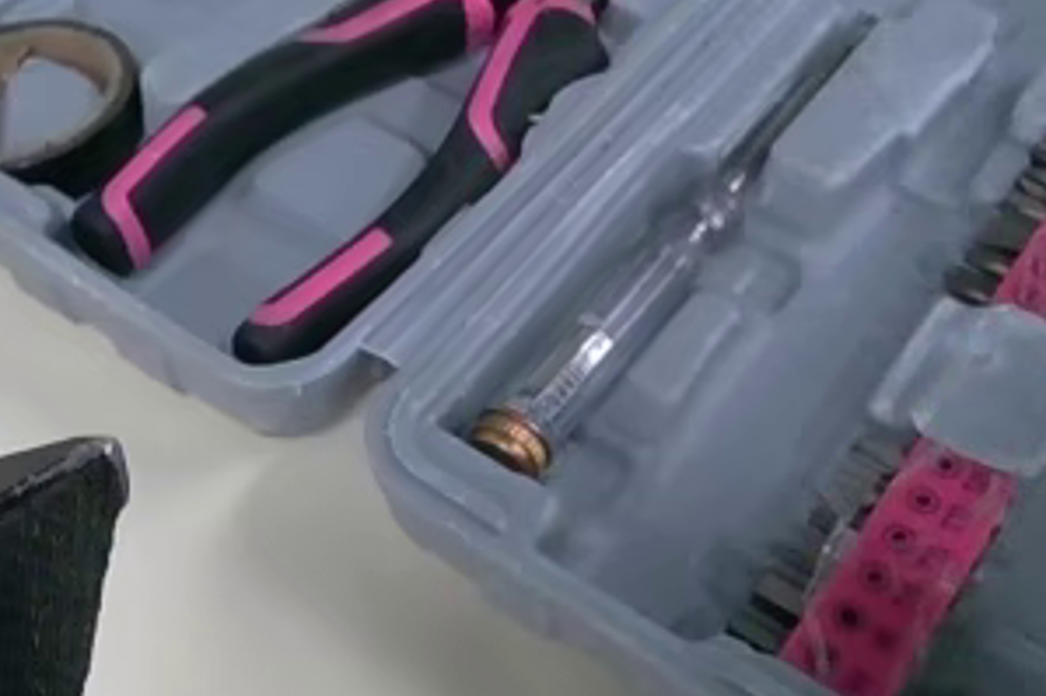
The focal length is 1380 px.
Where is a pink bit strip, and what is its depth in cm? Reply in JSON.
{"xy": [872, 617], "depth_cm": 19.6}
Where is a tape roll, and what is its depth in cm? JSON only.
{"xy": [1, 103], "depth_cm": 26.2}
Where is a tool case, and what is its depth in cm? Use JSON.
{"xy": [1037, 12], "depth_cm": 28.2}
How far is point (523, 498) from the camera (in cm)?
20.5
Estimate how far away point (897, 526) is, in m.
0.204
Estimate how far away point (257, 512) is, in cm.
22.4
